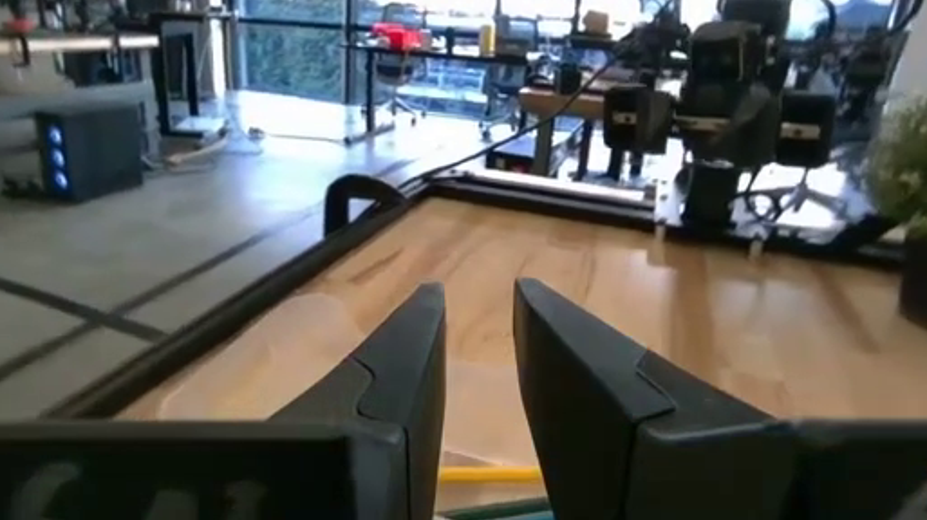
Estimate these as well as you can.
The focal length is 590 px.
you're the gripper. is the yellow pencil less than 600 millimetres from your fingertips? yes
